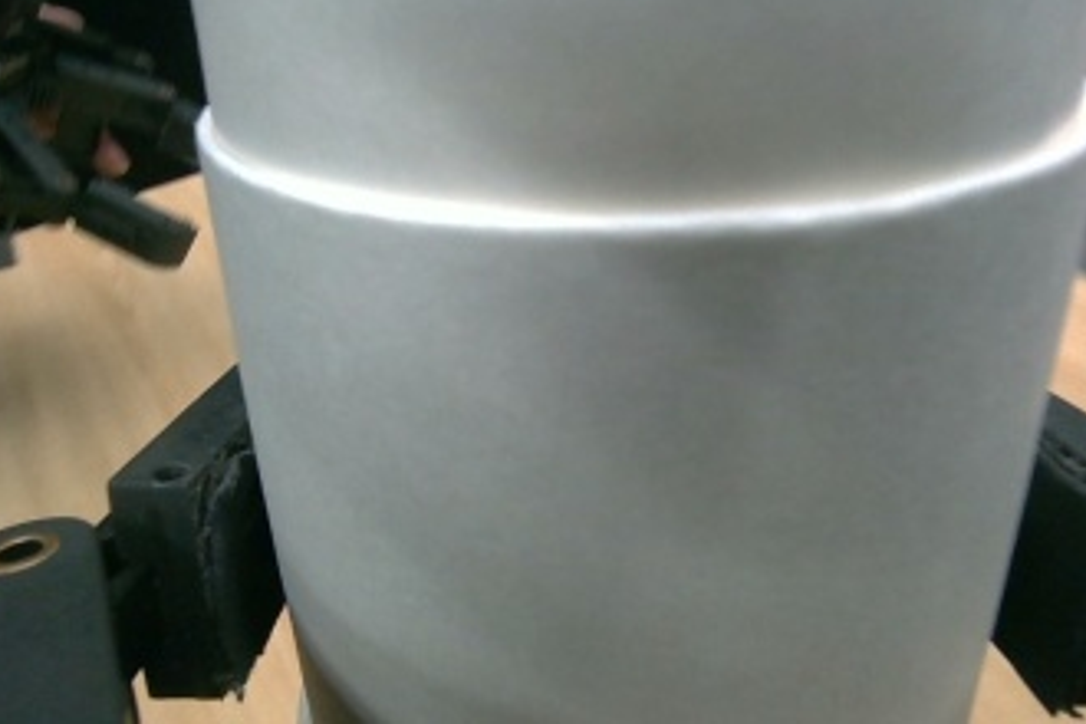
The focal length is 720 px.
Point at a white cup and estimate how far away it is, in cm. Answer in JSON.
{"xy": [656, 347], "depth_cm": 4.1}
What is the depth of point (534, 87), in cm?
3.7
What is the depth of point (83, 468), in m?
0.340
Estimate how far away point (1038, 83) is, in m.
0.041
